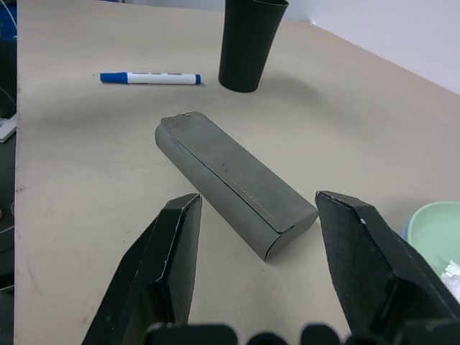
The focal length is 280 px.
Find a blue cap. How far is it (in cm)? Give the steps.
Position in the image: (120, 78)
Opposite edges: (100, 77), (127, 77)
Size in pixels = 127 − 100 = 27 px
Physical size ≈ 3.2 cm
Depth = focal length × physical size / size in pixels = 280 × 3.2 / 27 = 33.2 cm
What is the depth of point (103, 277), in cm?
16.9
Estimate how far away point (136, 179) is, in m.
0.23
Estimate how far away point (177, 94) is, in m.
0.36
